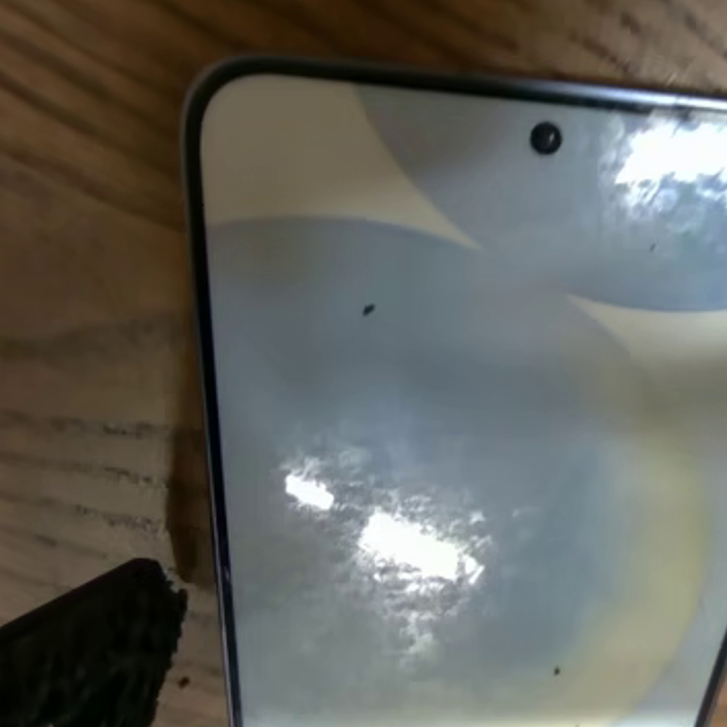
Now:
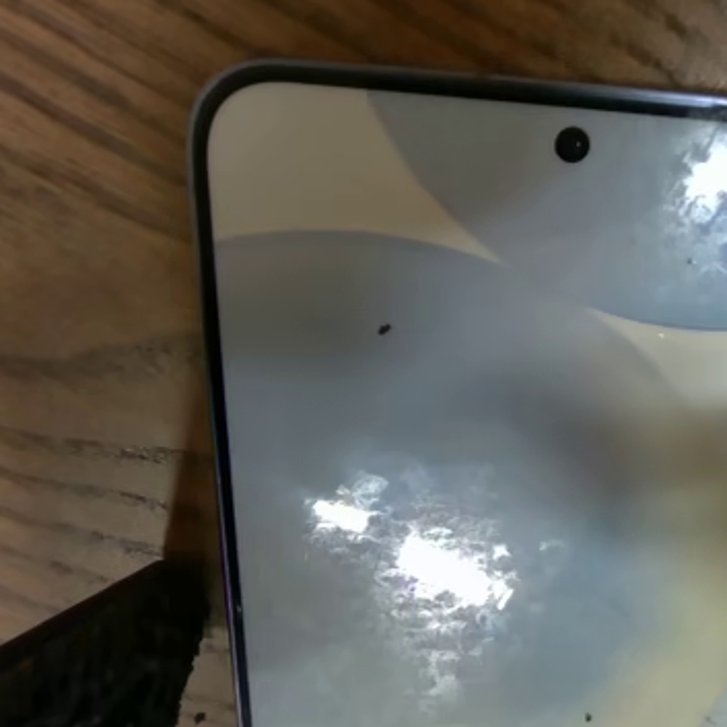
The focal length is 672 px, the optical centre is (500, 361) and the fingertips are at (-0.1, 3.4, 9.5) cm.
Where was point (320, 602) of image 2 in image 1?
[305, 567]
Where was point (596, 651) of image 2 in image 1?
[564, 610]
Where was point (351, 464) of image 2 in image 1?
[336, 437]
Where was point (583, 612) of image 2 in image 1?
[552, 573]
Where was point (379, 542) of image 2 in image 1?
[362, 510]
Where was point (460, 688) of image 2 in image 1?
[438, 646]
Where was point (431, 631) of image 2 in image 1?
[411, 592]
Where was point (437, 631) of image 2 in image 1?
[416, 592]
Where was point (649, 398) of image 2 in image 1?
[614, 373]
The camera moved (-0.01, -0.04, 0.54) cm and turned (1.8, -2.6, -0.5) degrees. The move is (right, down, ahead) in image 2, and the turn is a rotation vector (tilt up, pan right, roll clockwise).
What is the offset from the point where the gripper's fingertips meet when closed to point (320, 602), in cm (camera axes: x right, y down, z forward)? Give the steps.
Same point in image 1: (305, 567)
Lens distortion: small
Corrected for the turn = (305, 567) rotated by (-1.8, 2.6, 0.5) degrees = (334, 586)
Parallax in y = 586 − 602 = -16 px
Pixels from centre = 586 − 361 = 225 px
Depth = (focal length × move down − pixels from centre × move ahead) ÷ parallax = (672 × (-0.04) − 225 × 0.54) ÷ (-16) = (-26.88 − 121.5) ÷ (-16) = -148.38 ÷ (-16) = 9.3 cm
Right of the camera = (x − centre x) × depth ÷ focal length = (320 − 500) × 9.3 ÷ 672 = -2.5 cm
Down from the camera = (y − centre y) × depth ÷ focal length = (602 − 361) × 9.3 ÷ 672 = 3.3 cm
Offset = (right, down, depth) − fingertips = (-2.5, 3.3, 9.3) − (-0.1, 3.4, 9.5) = (-2.4, -0.1, -0.2) cm
Between the fingers? maybe
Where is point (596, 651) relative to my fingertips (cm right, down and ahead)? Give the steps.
Same point in image 1: (564, 610)
Lens distortion: small, but there's too little parallax to triangulate reliably
Depth ≈ 8.9 cm
Right of the camera = (x − centre x) × depth ÷ focal length = (596 − 500) × 8.9 ÷ 672 = 1.3 cm
Down from the camera = (y − centre y) × depth ÷ focal length = (651 − 361) × 8.9 ÷ 672 = 3.8 cm
Offset = (right, down, depth) − fingertips = (1.3, 3.8, 8.9) − (-0.1, 3.4, 9.5) = (1.4, 0.4, -0.6) cm
Between the fingers? yes
